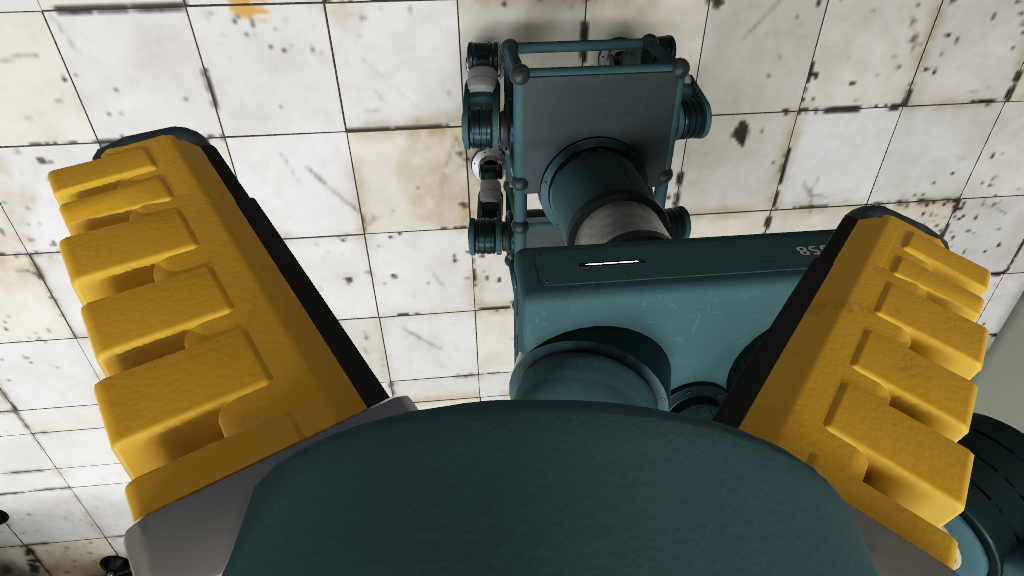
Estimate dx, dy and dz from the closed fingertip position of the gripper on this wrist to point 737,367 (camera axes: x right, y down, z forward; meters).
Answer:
(0.234, 0.095, 0.510)

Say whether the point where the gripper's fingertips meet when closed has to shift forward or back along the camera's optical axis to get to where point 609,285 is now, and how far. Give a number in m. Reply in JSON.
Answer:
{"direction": "forward", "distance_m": 0.456}

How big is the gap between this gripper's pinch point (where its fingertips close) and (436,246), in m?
1.596

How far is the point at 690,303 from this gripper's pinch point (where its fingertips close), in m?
0.492

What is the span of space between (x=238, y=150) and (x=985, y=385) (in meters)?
2.636

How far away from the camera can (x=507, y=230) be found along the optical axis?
1198 mm

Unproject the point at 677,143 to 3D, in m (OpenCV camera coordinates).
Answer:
(0.441, -0.385, 1.588)

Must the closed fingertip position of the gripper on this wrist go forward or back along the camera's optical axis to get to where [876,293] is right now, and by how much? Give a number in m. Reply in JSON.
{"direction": "back", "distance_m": 0.028}

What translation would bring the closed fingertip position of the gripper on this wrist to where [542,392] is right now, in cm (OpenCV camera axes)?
(2.4, 10.6, 42.5)

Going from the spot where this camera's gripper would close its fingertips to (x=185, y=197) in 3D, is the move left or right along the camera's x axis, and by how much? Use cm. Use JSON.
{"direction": "left", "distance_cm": 5.1}

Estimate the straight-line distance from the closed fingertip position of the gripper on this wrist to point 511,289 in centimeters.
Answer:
169.1

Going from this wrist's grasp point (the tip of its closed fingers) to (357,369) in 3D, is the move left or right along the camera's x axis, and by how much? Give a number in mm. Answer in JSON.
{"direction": "left", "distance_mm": 22}

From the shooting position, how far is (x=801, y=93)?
5.061 feet

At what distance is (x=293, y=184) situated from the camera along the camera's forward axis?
5.066 ft

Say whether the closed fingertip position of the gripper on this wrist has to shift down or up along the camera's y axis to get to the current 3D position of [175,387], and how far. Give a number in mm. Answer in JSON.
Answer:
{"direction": "down", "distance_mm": 21}

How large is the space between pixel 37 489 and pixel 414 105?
195.0cm

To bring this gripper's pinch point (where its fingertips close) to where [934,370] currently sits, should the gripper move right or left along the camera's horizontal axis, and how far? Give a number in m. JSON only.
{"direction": "right", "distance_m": 0.052}

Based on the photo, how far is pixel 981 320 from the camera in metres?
2.095

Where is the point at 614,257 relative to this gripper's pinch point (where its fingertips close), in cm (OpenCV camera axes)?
(10.1, -2.0, 49.4)

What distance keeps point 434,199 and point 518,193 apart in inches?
22.95
